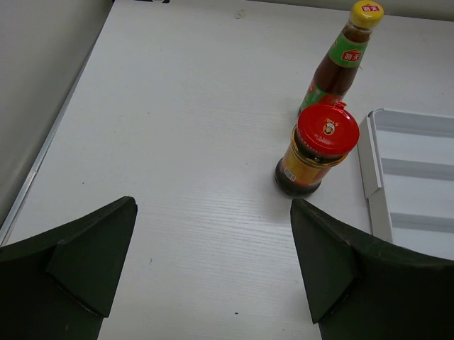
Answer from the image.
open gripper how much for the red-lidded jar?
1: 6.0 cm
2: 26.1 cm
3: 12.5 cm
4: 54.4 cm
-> 1
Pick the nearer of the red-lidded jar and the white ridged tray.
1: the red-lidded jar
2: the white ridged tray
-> 1
